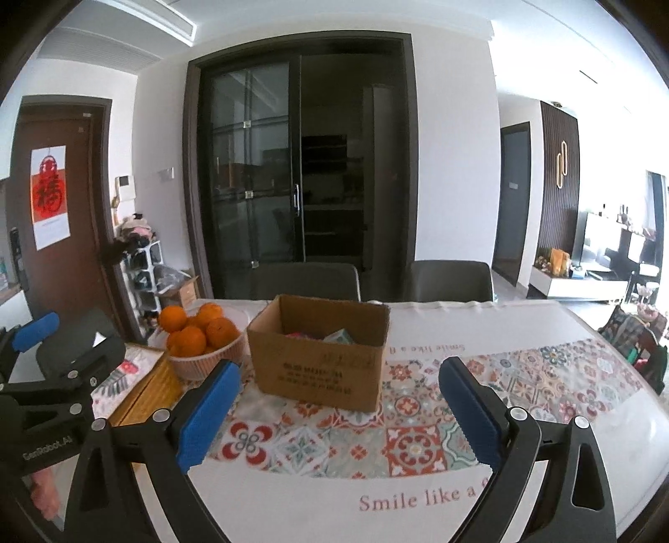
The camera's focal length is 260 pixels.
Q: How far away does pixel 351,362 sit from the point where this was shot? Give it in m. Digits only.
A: 0.38
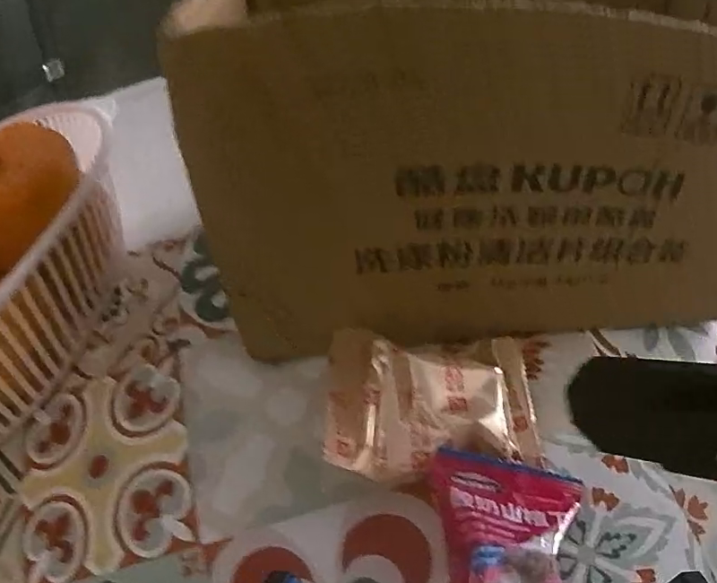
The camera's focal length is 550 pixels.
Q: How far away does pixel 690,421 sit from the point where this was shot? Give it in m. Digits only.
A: 0.07
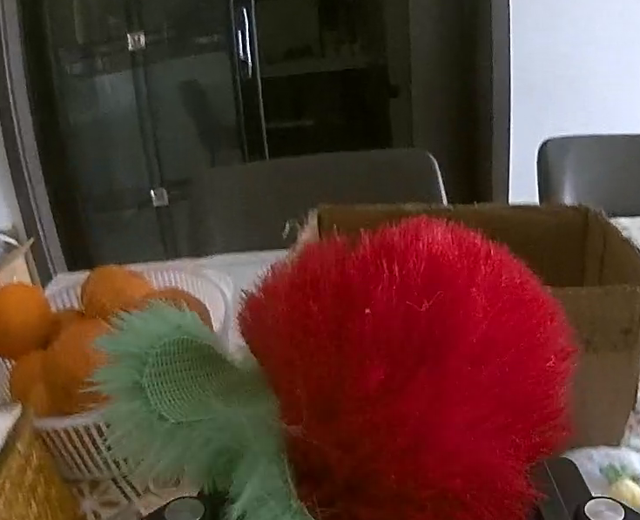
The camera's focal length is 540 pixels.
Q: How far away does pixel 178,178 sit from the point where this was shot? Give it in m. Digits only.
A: 1.65
